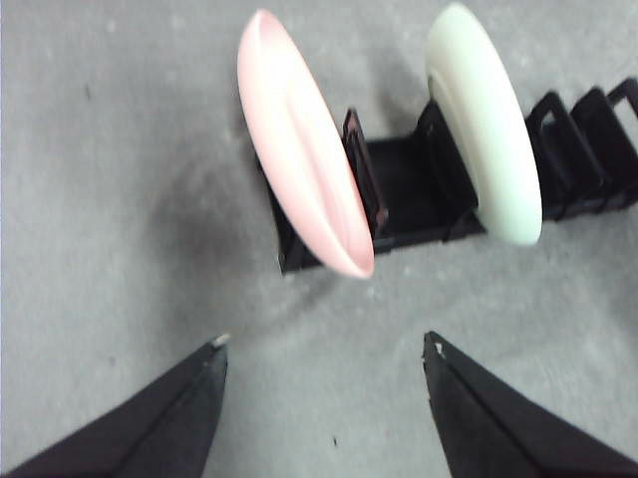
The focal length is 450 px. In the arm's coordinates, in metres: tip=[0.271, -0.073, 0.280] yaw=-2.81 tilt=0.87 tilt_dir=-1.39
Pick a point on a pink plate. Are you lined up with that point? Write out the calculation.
Pink plate: at (300, 186)
Spot straight below the gripper: (270, 437)
Offset right in the image ≈ -0.001 m
Offset up in the image ≈ 0.117 m
Image right, in the arm's axes = (cos(yaw), sin(yaw)) = (cos(-2.81), sin(-2.81)) = (-0.946, -0.326)
Image up, in the arm's axes = (-sin(yaw), cos(yaw)) = (0.326, -0.946)
Move = offset right × image right + offset up × image up = -0.001 × (-0.946, -0.326) + 0.117 × (0.326, -0.946) = (0.039, -0.110) m
New position = tip + move = (0.271, -0.073) + (0.039, -0.110) = (0.310, -0.183) m
Distance to move = √(0.039² + (-0.110)²) = 0.117 m
Lined up (within 0.02 m)? 0.117 ≥ 0.02, so no
